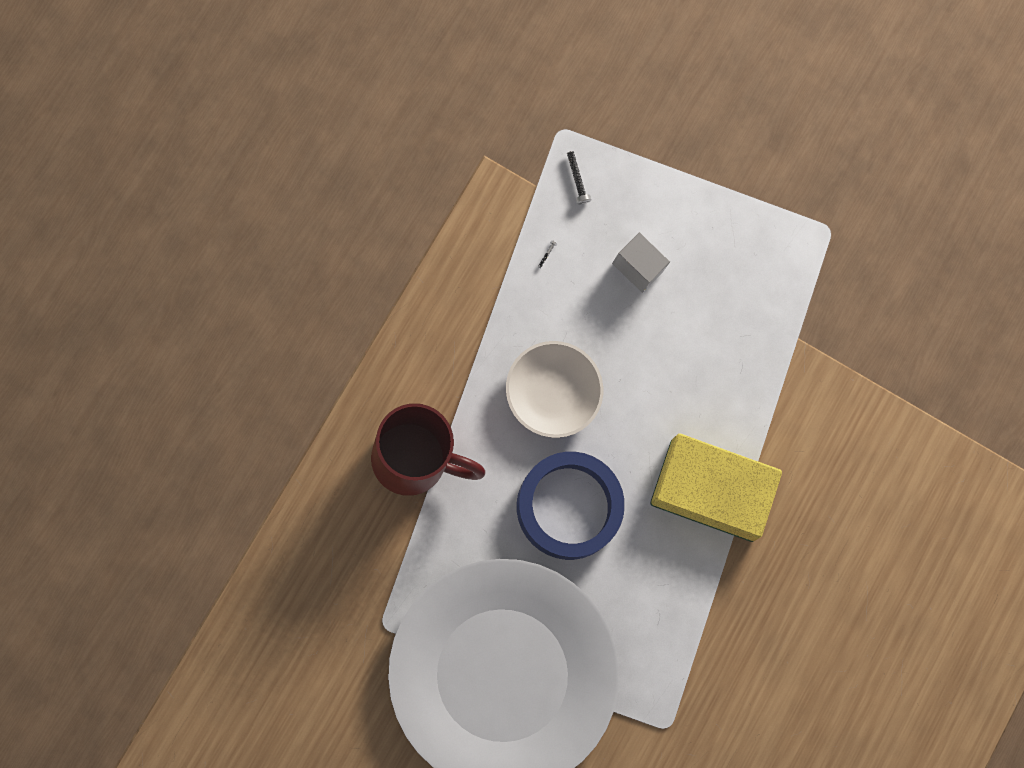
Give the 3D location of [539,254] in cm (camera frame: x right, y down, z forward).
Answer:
(2.7, -12.8, 216.3)

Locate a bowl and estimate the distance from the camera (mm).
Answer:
(554, 389), 2134 mm

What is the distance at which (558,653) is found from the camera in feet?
6.84

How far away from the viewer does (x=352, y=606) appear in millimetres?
2078

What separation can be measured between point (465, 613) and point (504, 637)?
0.04m

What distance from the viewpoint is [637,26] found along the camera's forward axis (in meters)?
3.18

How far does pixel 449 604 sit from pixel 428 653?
0.05 m

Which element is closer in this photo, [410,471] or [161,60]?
[410,471]

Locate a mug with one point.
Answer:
(417, 451)

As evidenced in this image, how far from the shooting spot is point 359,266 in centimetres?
306.2

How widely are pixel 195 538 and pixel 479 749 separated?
1.00m

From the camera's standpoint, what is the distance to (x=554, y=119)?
3.13 metres

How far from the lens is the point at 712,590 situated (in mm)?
2117

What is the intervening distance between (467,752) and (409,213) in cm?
119.1

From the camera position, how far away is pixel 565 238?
2.17m

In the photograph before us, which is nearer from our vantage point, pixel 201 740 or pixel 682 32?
pixel 201 740

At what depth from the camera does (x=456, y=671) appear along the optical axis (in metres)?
2.07

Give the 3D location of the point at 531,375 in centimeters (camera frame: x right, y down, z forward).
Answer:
(1.9, -0.8, 213.4)
